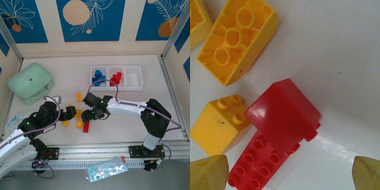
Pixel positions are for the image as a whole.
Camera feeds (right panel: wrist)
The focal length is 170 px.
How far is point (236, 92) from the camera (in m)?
0.15
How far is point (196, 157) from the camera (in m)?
0.18
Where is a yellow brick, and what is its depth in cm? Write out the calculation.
Location: (218, 125)
Endpoints: (199, 146), (242, 98)
Size in pixels = sqrt((242 - 199)**2 + (146 - 98)**2) = 64 px
Physical size ~ 5.1 cm
Depth = focal length * physical size / size in pixels = 170 * 5.1 / 64 = 13.5 cm
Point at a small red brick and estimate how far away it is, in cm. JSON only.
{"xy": [282, 114], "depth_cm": 10.7}
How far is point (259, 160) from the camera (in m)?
0.14
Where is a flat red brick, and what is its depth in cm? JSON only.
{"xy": [255, 170], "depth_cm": 13.8}
